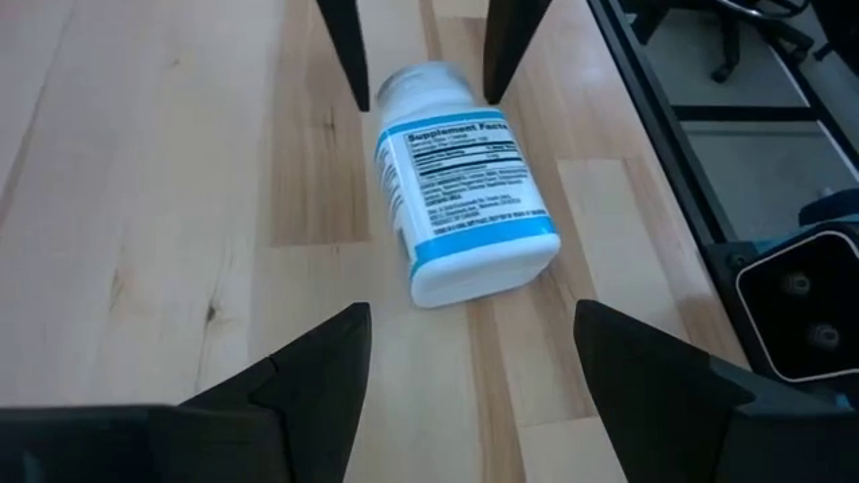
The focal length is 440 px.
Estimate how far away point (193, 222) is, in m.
0.16
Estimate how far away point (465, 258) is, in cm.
12.9
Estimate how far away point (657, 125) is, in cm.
22.0
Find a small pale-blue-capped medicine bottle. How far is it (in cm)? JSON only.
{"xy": [470, 215], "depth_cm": 13.5}
